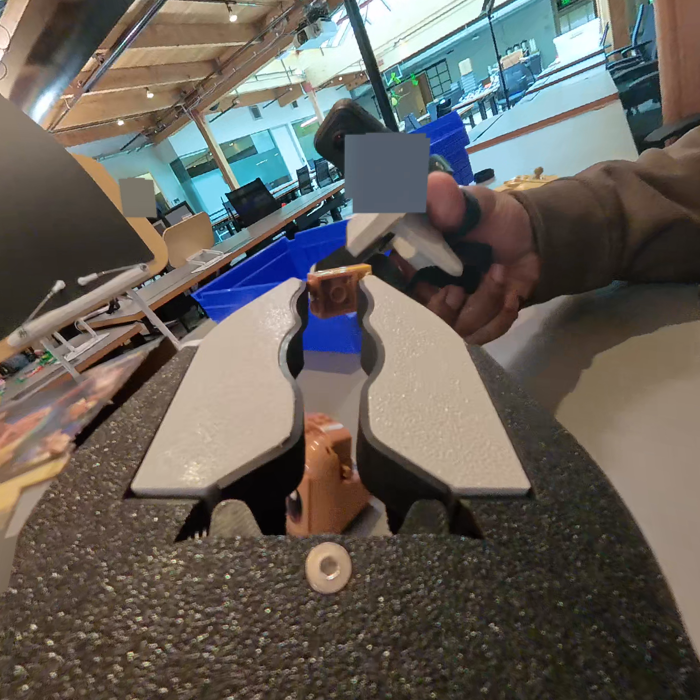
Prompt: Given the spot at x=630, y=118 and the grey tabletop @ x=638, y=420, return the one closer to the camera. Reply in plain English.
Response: From the camera's viewpoint, the closer of the spot at x=630, y=118 and the grey tabletop @ x=638, y=420 is the grey tabletop @ x=638, y=420.

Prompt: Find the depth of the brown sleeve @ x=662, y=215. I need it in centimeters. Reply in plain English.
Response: The brown sleeve @ x=662, y=215 is at a depth of 25.8 cm.

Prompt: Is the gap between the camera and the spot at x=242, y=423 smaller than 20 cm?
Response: Yep

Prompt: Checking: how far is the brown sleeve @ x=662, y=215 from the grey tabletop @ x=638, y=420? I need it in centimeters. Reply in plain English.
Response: In the real scene, the brown sleeve @ x=662, y=215 and the grey tabletop @ x=638, y=420 are separated by 14.2 cm, point to point.

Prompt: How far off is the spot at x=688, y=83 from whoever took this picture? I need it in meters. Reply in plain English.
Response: The distance between the lens and the spot at x=688, y=83 is 1.256 m.

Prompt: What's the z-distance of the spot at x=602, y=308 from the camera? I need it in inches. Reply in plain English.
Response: The spot at x=602, y=308 appears at a camera distance of 12.8 in.

